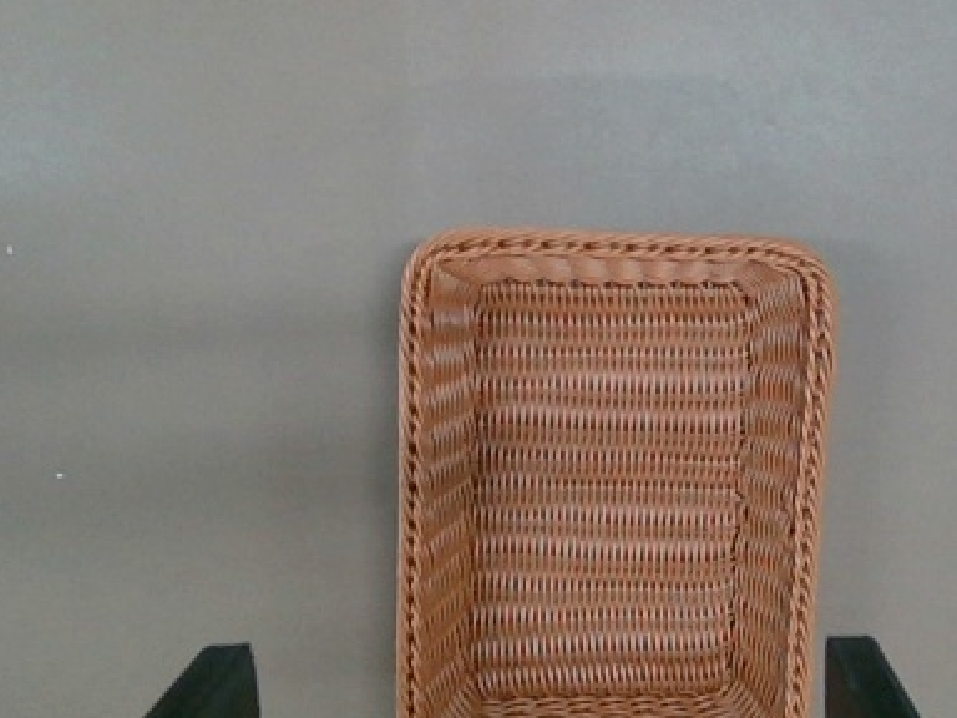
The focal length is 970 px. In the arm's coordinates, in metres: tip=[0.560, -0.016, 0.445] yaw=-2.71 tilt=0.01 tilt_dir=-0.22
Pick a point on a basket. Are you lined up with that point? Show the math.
Basket: at (614, 395)
Spot straight below the gripper: (588, 325)
Gap right in the image ≈ 0.015 m
Gap up in the image ≈ -0.044 m
Image right, in the arm's axes = (cos(yaw), sin(yaw)) = (cos(-2.71), sin(-2.71)) = (-0.908, -0.418)
Image up, in the arm's axes = (-sin(yaw), cos(yaw)) = (0.418, -0.908)
Move = gap right × image right + gap up × image up = 0.015 × (-0.908, -0.418) + (-0.044) × (0.418, -0.908) = (-0.032, 0.034) m
Target = tip + move = (0.560, -0.016) + (-0.032, 0.034) = (0.528, 0.018) m
Length of the move = √((-0.032)² + 0.034²) = 0.047 m
Lined up (within 0.02 m)? 0.047 ≥ 0.02, so no
